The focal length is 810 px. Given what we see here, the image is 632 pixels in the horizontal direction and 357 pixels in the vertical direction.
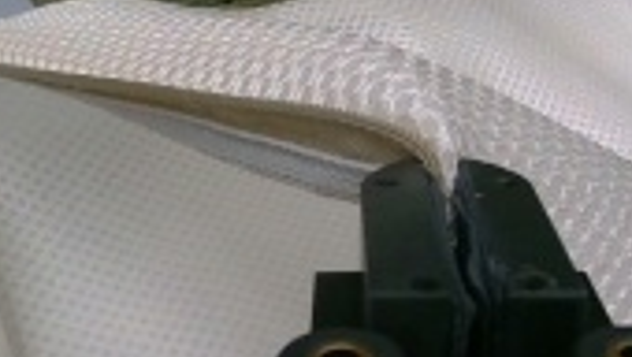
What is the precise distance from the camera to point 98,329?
0.22m

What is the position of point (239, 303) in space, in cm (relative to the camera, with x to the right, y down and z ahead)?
(-2.1, 3.6, 23.3)

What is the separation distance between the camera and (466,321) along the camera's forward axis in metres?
0.09

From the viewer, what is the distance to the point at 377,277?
0.268ft

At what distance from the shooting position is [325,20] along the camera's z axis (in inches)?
12.20

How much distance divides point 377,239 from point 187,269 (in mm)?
155

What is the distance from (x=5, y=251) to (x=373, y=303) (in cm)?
18.2

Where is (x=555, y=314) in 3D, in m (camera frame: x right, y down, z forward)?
(0.023, 0.013, 0.076)

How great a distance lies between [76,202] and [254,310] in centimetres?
6.3

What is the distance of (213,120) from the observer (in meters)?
0.17

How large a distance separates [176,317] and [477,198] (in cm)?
14.6

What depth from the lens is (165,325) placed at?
0.740ft

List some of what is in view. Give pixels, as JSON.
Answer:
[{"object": "mesh laundry bag", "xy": [198, 280]}]

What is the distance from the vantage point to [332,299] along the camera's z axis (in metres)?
0.09

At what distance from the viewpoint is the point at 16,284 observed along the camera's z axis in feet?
0.75
